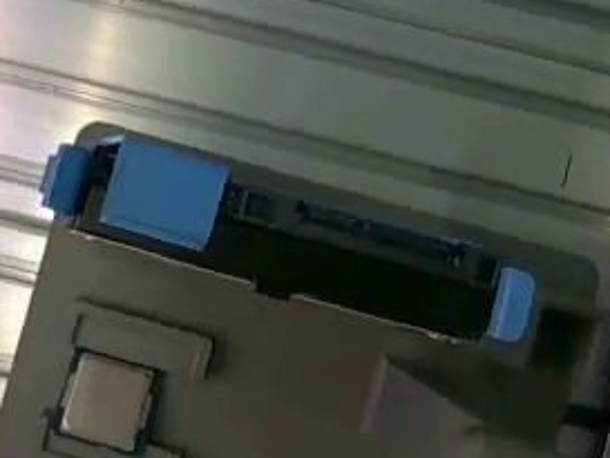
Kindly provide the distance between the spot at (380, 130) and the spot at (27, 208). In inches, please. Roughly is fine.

About 6 in.

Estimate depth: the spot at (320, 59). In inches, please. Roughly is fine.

14 in, roughly.

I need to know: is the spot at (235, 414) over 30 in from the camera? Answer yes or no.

No

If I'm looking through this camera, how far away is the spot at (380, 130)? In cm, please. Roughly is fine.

Estimated at 37 cm.

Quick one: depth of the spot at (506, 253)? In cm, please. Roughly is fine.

Somewhere near 37 cm.

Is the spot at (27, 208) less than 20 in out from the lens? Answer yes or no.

Yes

